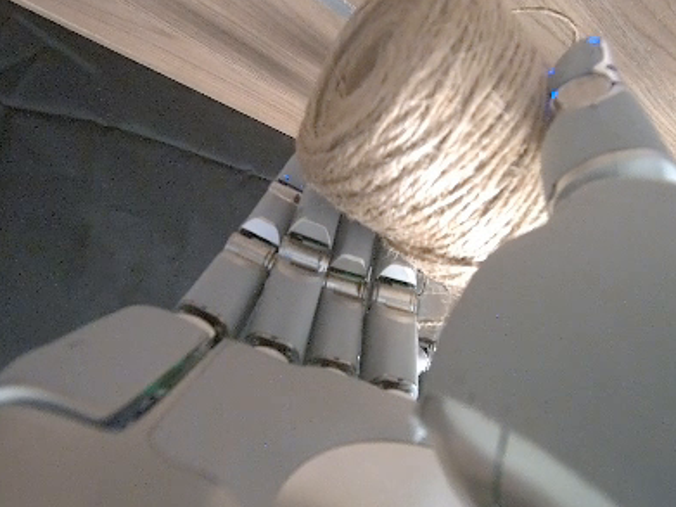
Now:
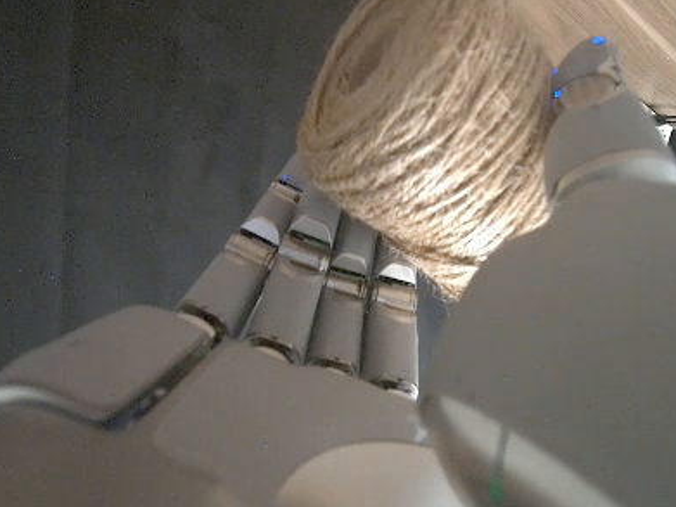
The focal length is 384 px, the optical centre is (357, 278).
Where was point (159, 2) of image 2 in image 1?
[72, 200]
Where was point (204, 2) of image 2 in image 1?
[118, 196]
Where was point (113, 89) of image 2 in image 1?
[16, 281]
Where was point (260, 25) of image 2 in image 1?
[173, 209]
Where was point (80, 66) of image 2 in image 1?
out of view
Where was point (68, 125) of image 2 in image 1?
out of view
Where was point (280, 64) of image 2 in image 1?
[194, 241]
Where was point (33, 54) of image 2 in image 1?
out of view
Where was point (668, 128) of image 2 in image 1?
hidden
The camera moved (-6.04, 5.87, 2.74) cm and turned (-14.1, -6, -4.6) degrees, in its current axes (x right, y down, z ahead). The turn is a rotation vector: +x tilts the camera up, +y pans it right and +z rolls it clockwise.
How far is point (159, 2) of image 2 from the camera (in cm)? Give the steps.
Same point in image 1: (72, 200)
Lens distortion: small, but non-square pixels can throw off triangulation
Estimated depth ≈ 42.7 cm
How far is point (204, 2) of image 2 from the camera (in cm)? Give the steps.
Same point in image 1: (118, 196)
Lens distortion: small, but non-square pixels can throw off triangulation
Estimated depth ≈ 44.1 cm
